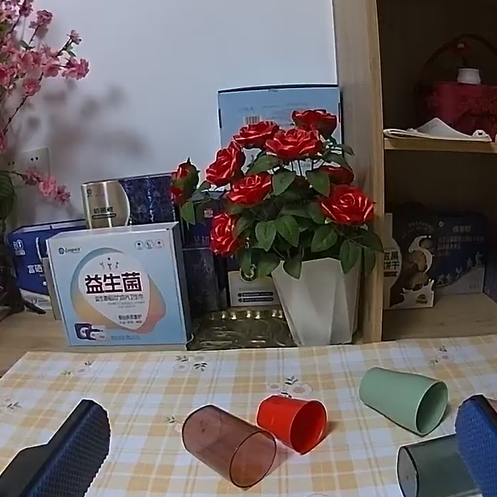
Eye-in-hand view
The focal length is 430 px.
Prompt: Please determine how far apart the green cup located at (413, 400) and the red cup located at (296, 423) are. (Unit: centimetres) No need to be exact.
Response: 14

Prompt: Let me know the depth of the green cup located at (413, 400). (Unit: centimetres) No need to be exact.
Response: 48

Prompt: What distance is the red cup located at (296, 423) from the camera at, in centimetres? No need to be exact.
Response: 50

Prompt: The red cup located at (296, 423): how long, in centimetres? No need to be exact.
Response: 9

